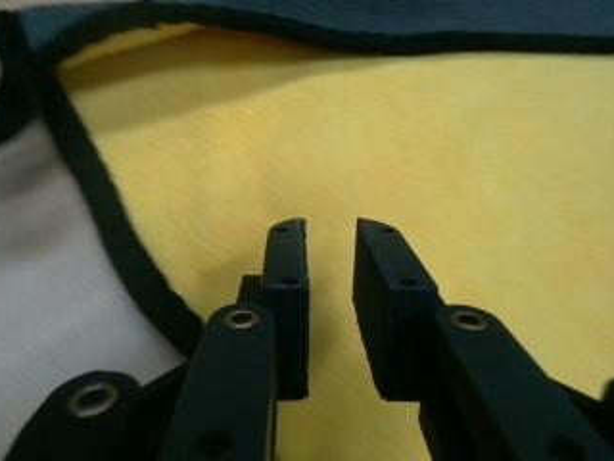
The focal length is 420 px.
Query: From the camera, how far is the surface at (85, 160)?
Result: 13.5 cm
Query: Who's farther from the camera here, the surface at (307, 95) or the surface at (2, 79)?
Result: the surface at (307, 95)
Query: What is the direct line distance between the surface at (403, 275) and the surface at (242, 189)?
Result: 7.8 cm
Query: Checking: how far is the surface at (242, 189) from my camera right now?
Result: 14.2 cm
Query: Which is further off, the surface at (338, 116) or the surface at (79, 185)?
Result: the surface at (338, 116)
